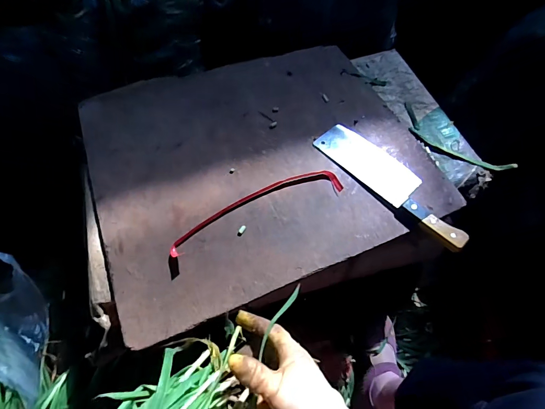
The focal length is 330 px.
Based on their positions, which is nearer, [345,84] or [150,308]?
[150,308]

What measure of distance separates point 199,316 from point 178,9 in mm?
616

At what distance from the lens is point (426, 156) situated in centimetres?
53.6

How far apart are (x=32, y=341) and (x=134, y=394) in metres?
0.41

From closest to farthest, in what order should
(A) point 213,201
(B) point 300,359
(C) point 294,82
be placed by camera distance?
(B) point 300,359, (A) point 213,201, (C) point 294,82

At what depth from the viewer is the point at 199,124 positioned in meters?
0.58

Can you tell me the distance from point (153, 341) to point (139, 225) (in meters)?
0.17

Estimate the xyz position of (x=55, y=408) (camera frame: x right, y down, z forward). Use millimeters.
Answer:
(-366, 345, 552)

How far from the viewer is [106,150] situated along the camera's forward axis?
55.5 cm

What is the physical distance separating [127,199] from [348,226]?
34.1 cm

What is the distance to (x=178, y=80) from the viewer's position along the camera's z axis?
25.19 inches

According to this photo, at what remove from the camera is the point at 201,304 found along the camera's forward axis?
0.43m

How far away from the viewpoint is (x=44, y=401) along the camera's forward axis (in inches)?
21.89

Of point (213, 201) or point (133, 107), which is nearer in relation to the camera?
point (213, 201)

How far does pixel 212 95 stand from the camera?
61.6 cm

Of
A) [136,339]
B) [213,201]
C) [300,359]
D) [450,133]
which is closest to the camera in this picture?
[300,359]

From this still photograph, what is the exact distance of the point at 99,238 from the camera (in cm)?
48.4

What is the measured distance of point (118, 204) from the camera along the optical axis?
503mm

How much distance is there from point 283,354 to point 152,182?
332 mm

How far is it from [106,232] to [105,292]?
86 mm

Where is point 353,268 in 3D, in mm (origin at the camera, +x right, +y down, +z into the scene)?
(164, 130, 661)

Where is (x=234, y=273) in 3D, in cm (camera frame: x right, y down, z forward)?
(-5.3, 9.5, 45.0)
